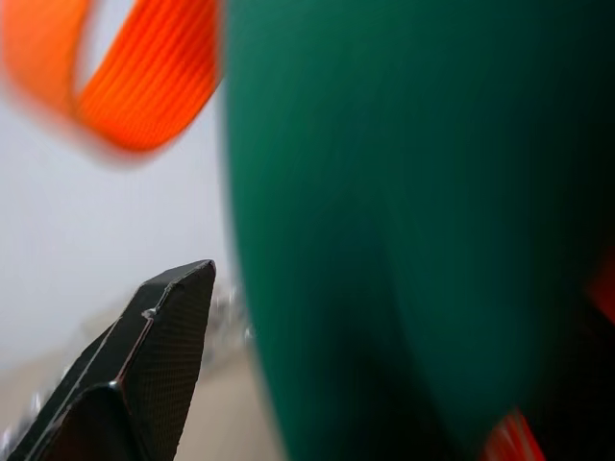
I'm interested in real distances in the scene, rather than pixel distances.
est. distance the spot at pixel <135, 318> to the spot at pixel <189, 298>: 16 millimeters
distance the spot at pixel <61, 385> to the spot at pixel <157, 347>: 15 millimeters
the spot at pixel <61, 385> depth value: 58 millimeters
